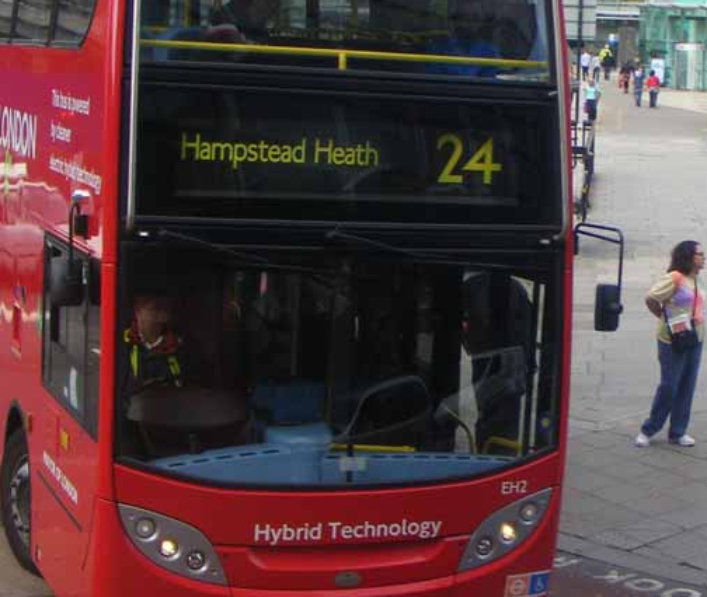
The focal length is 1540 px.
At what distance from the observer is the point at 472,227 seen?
23.5 feet

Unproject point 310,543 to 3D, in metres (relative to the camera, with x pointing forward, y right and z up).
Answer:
(7.03, -0.20, -1.11)

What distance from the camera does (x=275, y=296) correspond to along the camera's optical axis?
6.97 m

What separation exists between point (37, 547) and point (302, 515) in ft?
6.73

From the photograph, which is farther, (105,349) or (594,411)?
(594,411)

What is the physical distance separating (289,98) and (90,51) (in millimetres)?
984

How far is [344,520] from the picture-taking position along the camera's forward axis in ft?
23.1

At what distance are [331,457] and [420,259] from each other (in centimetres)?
100

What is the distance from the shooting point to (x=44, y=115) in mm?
8161

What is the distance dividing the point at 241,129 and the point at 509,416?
1907 mm

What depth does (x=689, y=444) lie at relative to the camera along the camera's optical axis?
1270 cm

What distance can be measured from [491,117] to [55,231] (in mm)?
2347

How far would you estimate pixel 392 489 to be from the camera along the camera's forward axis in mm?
7095

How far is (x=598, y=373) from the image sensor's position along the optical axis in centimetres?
1551

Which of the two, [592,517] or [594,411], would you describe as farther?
[594,411]

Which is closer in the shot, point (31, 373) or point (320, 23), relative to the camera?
point (320, 23)

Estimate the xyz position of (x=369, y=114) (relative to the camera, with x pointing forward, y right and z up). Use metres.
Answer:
(6.99, 0.07, 0.84)

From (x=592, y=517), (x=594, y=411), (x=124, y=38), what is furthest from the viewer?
(x=594, y=411)

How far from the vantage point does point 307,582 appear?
23.2ft

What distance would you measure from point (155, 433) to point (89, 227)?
998 millimetres

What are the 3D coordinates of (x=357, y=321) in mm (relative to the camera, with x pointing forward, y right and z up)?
(7087, 16, -106)

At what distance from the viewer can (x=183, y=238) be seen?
6728mm

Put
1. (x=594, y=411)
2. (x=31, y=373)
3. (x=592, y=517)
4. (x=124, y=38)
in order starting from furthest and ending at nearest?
(x=594, y=411)
(x=592, y=517)
(x=31, y=373)
(x=124, y=38)
